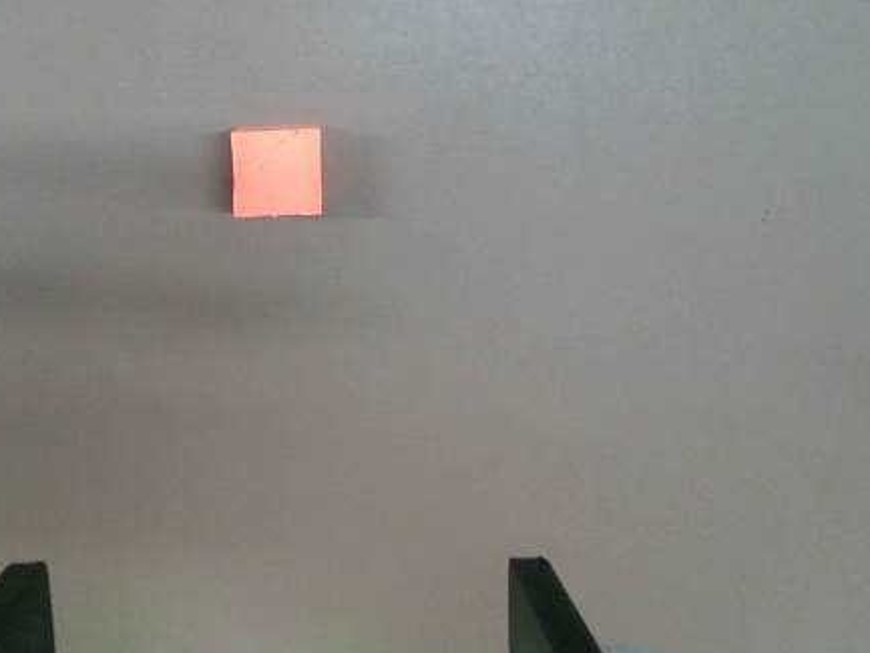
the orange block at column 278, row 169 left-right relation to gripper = left
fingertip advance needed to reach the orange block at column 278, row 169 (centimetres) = 38
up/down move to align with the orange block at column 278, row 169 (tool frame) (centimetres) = up by 10
